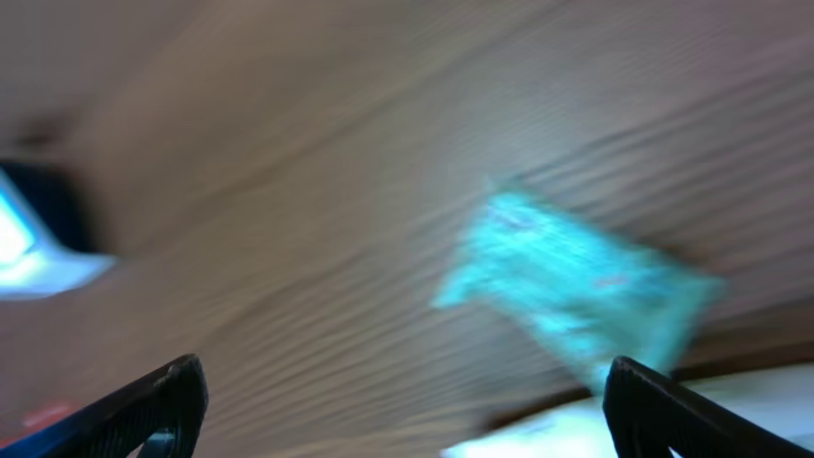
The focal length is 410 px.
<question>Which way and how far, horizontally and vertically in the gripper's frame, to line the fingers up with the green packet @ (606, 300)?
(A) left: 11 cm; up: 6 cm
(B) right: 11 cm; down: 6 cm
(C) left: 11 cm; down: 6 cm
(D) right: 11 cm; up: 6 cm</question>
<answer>(B) right: 11 cm; down: 6 cm</answer>
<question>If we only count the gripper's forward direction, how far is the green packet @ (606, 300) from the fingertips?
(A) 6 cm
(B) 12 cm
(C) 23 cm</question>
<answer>(B) 12 cm</answer>
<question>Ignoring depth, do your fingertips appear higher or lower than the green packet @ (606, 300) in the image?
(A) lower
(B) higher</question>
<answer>(A) lower</answer>
